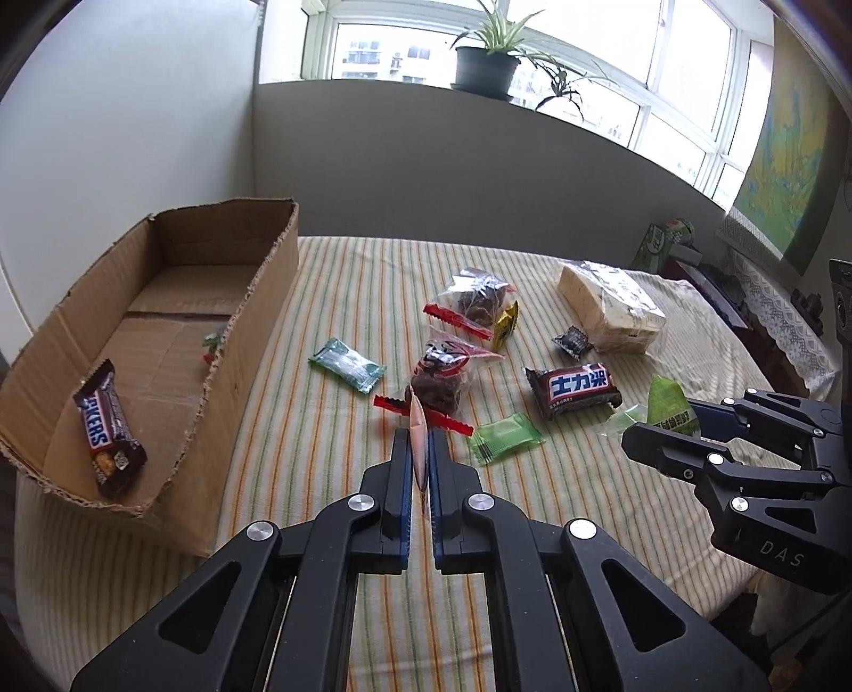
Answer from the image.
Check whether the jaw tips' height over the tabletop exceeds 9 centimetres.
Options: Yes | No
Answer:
No
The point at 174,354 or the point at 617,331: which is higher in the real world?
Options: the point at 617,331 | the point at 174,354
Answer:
the point at 617,331
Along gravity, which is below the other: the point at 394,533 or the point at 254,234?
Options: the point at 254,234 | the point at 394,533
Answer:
the point at 254,234
